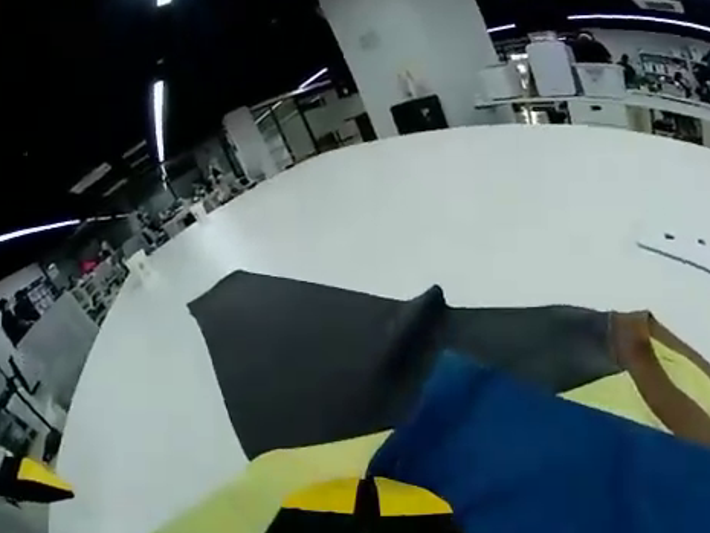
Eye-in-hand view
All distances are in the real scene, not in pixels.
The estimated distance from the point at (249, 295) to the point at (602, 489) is 338 mm.
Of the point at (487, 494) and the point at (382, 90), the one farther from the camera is the point at (382, 90).
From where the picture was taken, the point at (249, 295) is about 335 mm away.
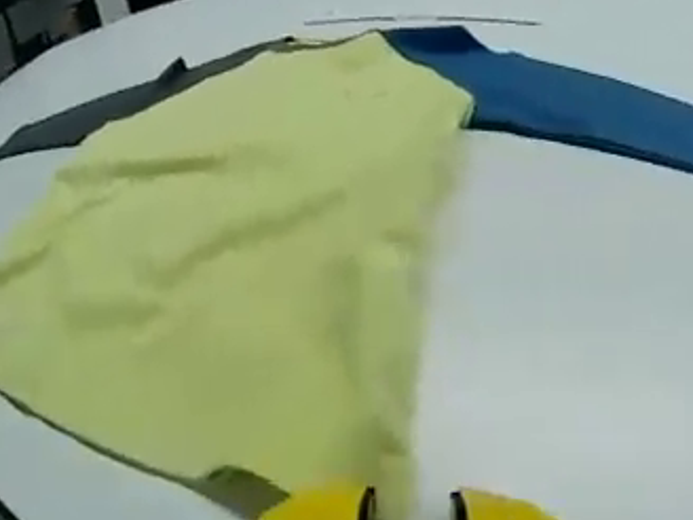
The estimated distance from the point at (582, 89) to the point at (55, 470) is 392 mm.
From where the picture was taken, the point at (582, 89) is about 284 mm away.
